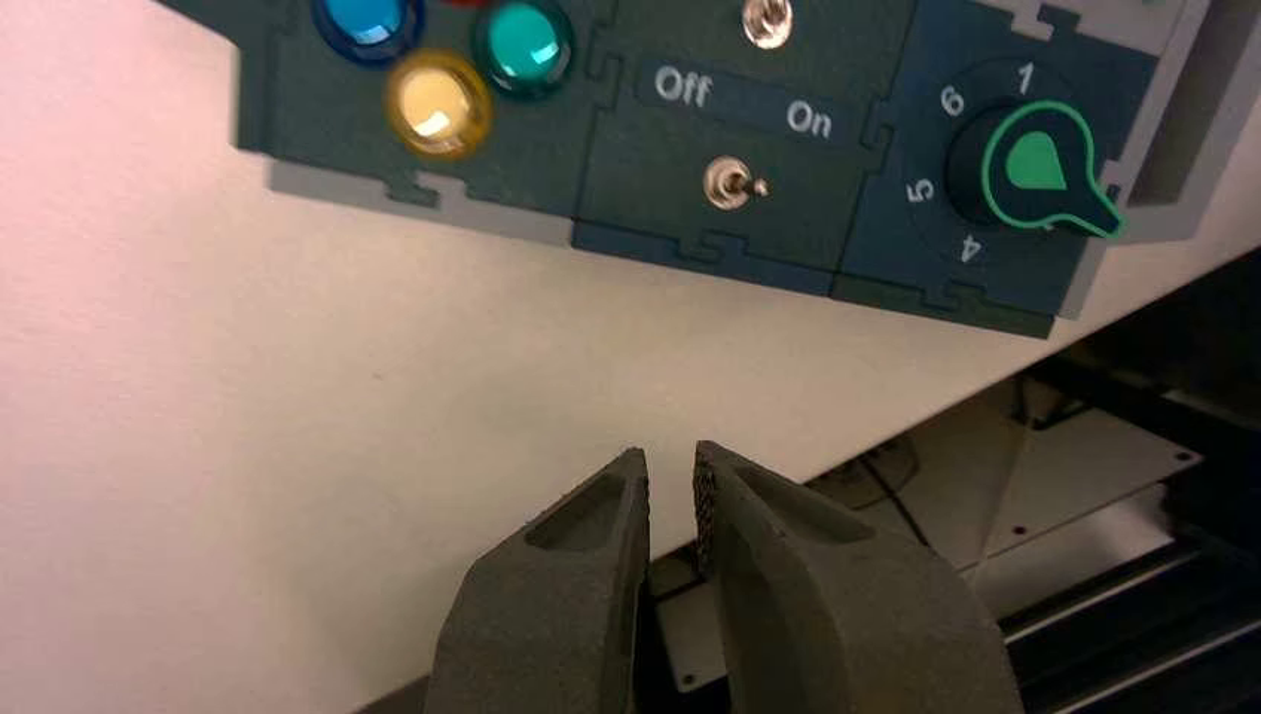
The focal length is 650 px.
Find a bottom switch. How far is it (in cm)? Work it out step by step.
Pixel: (729, 182)
Edge pixels: (708, 166), (747, 199)
Span in pixels = √((747 - 708)² + (199 - 166)²) = 51 px
True span ≈ 1.9 cm
Depth = focal length · true span / span in pixels = 650 · 1.9 / 51 = 24.2 cm
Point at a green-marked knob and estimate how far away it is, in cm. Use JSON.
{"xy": [1037, 167], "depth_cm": 22.5}
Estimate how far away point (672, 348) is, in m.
0.342
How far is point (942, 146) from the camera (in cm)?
24.1
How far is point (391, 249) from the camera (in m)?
0.306
